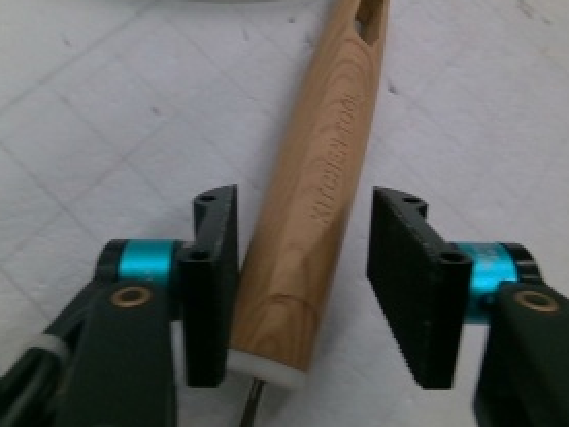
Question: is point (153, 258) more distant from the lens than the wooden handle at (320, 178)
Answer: no

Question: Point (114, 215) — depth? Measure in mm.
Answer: 112 millimeters

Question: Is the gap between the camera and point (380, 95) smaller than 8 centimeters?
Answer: no

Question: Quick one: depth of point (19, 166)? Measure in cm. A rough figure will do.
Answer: 11 centimeters

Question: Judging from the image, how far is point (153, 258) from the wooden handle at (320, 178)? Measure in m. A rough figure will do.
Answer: 0.04 meters

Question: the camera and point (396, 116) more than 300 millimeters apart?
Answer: no

